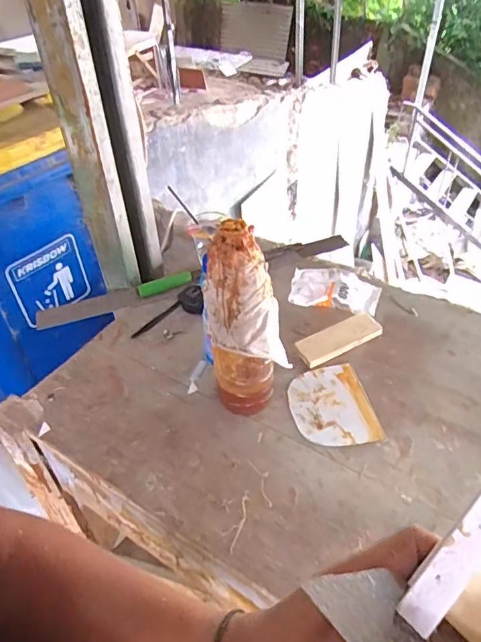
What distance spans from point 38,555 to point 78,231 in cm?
107.8

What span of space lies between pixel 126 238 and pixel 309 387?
438 mm

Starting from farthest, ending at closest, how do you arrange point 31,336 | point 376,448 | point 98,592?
point 31,336
point 376,448
point 98,592

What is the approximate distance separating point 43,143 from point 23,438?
0.660 metres

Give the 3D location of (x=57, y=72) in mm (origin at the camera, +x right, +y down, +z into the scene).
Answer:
(-284, -386, 749)

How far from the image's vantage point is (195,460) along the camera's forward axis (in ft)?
2.250

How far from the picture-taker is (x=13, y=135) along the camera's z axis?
1089mm

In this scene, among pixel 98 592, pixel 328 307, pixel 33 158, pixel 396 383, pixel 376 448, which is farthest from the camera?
pixel 33 158

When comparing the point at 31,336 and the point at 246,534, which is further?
the point at 31,336

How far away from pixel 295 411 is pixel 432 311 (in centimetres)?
36.0

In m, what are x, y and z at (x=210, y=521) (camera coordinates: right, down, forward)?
(-0.038, 0.257, 0.617)

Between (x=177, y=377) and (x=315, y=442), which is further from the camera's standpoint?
(x=177, y=377)

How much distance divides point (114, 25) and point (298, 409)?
65.4 cm

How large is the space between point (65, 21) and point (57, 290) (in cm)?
75.1

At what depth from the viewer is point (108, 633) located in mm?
281

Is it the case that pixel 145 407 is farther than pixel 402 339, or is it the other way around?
pixel 402 339

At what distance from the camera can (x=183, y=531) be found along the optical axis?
0.611 metres

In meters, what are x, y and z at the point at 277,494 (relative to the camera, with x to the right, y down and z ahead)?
(0.049, 0.231, 0.638)

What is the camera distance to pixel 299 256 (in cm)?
101.6

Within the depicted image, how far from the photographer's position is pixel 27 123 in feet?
3.714

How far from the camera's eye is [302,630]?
22.3 centimetres

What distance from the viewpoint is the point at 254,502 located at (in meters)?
0.631

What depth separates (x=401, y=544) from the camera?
0.238m
